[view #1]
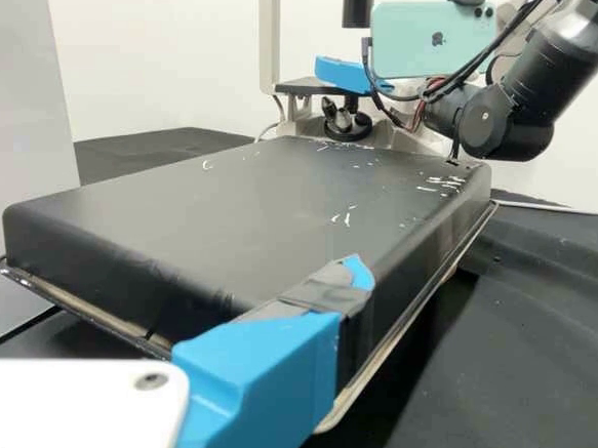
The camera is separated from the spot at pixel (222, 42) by 1.011 m.
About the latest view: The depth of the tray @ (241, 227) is 0.292 m.
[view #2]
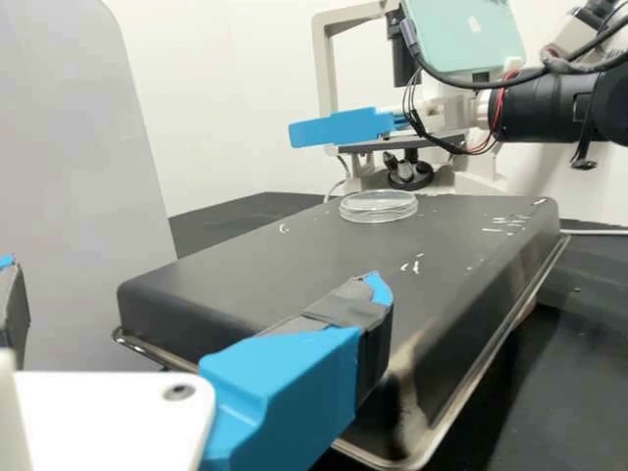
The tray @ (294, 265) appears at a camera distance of 0.348 m.
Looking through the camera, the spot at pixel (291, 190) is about 1.140 m away.
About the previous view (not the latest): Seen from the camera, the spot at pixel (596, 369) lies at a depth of 0.339 m.
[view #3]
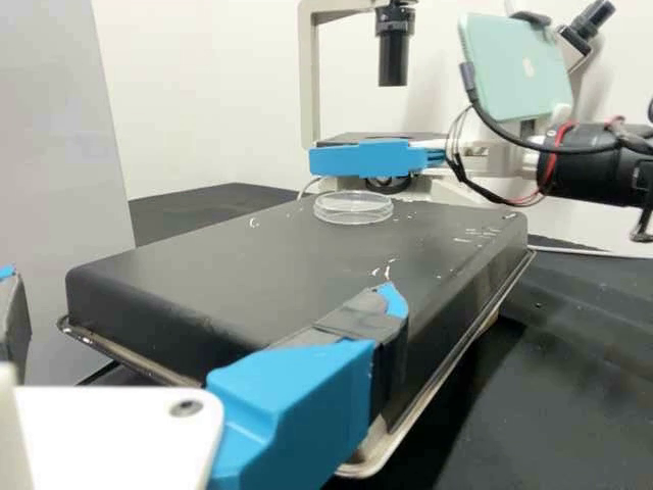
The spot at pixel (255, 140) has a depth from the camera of 1.104 m.
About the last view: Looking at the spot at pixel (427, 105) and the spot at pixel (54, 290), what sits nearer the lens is the spot at pixel (54, 290).
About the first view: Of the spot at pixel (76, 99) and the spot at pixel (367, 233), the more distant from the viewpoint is the spot at pixel (76, 99).
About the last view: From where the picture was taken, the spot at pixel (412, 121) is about 0.852 m away.
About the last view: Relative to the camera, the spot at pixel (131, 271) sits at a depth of 0.333 m.
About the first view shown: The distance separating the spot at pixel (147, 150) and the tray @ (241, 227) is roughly 0.705 m.
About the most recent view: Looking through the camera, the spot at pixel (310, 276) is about 0.320 m away.
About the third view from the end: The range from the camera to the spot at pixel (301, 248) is 0.265 m.
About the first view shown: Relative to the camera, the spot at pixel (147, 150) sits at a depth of 0.925 m.
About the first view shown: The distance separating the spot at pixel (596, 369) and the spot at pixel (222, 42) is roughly 0.924 m.
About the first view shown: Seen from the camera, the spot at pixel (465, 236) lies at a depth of 0.399 m.
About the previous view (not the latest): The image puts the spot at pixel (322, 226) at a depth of 0.445 m.
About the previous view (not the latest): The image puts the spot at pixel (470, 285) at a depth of 0.285 m.
